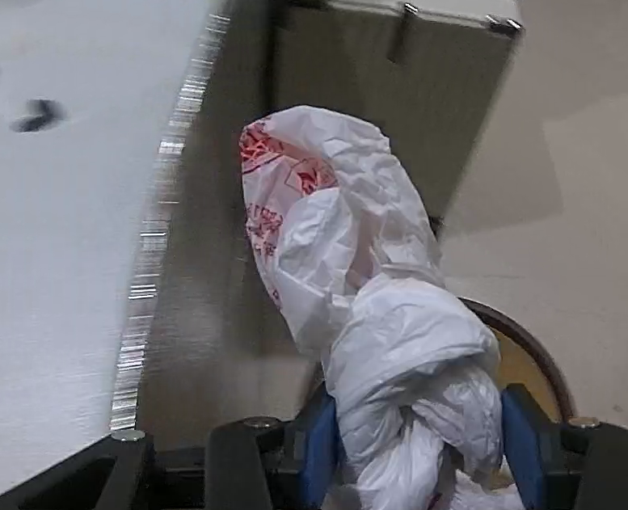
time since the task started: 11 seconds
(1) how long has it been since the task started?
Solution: it's been 11 seconds since the task started.
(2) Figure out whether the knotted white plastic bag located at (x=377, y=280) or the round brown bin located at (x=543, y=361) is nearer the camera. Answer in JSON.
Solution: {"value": "knotted white plastic bag"}
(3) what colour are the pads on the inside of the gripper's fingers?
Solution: the pads are blue.
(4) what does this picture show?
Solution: it shows a gripper holding a twisted white plastic bag with red print above a pale floor, next to a metallic surface.
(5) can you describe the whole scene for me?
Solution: a black gripper with blue pads is holding a bunched-up white plastic bag with red printing on it. there's a shiny metallic surface with a ridged edge on the left, and a pale floor on the right. part of a round, brownish object with a dark rim shows behind the bag.
